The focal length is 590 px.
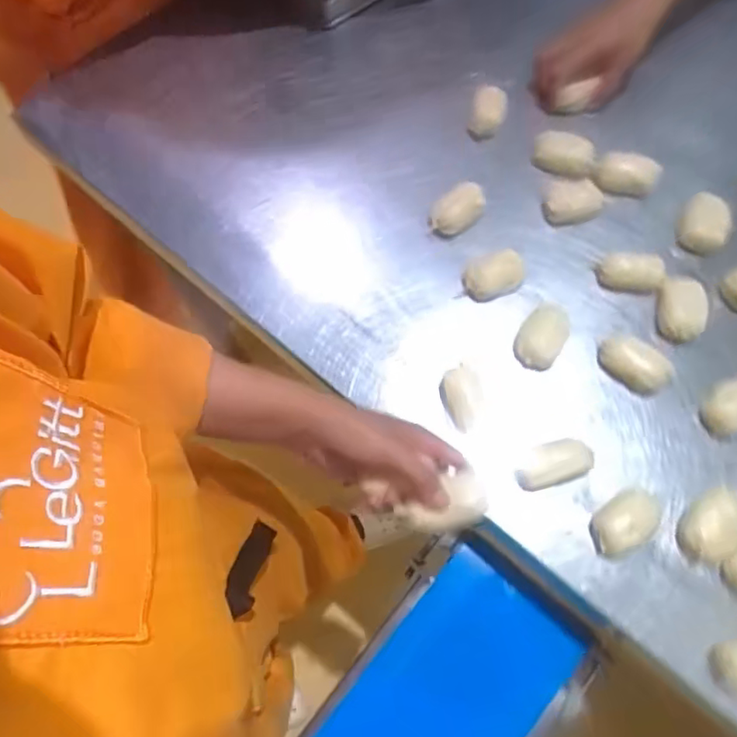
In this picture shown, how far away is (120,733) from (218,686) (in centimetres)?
5.7

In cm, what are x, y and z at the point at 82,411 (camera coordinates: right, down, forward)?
(-10.6, 1.6, 21.8)

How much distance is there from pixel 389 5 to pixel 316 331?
0.461 meters

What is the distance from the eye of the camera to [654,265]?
22.89 inches

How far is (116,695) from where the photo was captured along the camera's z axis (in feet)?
0.622

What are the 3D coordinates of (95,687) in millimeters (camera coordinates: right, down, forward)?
(-85, 100, 184)

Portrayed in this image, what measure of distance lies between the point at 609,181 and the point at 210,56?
52.7 centimetres

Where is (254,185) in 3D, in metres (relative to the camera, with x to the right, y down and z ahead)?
(-0.131, -0.210, 0.675)

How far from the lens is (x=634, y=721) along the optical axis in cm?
133.4

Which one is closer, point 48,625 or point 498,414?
point 48,625

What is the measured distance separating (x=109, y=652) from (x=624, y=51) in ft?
2.389

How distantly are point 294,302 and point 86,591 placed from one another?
549mm

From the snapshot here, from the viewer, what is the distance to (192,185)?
26.29 inches

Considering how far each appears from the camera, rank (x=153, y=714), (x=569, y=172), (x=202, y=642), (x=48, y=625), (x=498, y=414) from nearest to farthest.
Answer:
(x=48, y=625), (x=153, y=714), (x=202, y=642), (x=569, y=172), (x=498, y=414)

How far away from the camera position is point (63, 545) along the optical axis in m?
0.188

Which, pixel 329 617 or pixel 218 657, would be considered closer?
pixel 218 657

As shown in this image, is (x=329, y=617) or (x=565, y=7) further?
(x=329, y=617)

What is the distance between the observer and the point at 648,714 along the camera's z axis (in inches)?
52.36

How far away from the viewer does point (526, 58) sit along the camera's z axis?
82.4 cm

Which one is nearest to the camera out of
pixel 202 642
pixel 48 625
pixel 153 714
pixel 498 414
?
pixel 48 625

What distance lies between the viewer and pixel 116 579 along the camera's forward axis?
198 mm

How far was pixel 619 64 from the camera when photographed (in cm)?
65.3

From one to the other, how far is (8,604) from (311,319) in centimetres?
57.7
